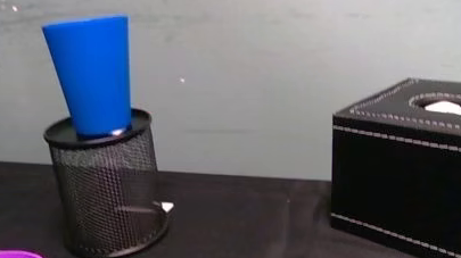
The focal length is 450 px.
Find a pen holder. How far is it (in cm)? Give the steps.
Position in the image: (115, 217)
Edges: (59, 193), (156, 176)
Span in pixels = √((156 − 59)² + (193 − 176)²) = 98 px
Physical span ≈ 7.6 cm
Distance from the camera = focal length × physical span / span in pixels = 450 × 7.6 / 98 = 34.9 cm
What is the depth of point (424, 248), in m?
0.307
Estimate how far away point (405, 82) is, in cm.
39.7
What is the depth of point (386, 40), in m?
0.616
